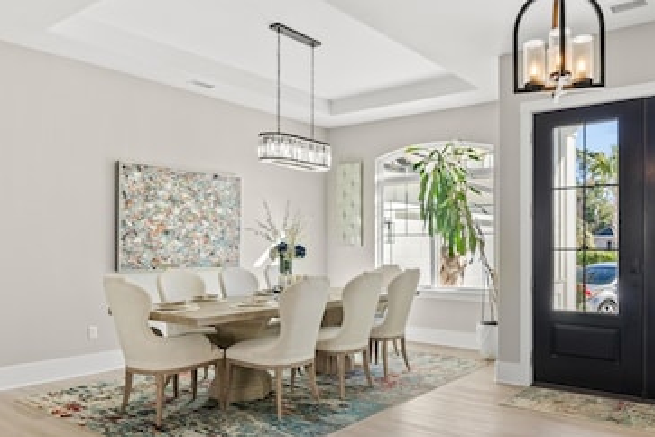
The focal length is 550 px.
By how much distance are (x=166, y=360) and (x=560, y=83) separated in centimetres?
292

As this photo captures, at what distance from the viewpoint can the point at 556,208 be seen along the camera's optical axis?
175 inches

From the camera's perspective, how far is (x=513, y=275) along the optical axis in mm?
4664

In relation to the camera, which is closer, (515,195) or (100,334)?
(515,195)

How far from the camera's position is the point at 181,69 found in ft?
18.7

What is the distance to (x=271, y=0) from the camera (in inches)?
169

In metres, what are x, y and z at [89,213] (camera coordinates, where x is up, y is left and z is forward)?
(0.03, 2.19, 5.47)

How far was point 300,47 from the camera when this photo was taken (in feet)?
17.6

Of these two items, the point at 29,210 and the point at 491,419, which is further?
the point at 29,210

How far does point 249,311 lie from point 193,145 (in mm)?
2976

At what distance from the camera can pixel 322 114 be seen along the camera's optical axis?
23.9 ft

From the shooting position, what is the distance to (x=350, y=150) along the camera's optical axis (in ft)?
25.1

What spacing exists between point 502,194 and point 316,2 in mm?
2194

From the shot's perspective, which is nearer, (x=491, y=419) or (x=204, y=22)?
(x=491, y=419)

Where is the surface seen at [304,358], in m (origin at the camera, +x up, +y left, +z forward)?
(-1.00, 0.15, 3.96)

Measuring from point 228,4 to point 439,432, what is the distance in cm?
346

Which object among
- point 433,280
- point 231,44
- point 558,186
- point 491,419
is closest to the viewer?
point 491,419

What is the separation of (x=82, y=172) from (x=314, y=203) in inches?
123

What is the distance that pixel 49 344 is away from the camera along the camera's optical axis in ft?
16.9

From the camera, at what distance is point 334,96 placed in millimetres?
7114

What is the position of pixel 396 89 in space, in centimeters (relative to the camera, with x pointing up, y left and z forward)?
(153, -84, 662)

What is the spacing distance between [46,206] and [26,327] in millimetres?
1055

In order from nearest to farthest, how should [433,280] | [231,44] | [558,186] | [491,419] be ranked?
1. [491,419]
2. [558,186]
3. [231,44]
4. [433,280]
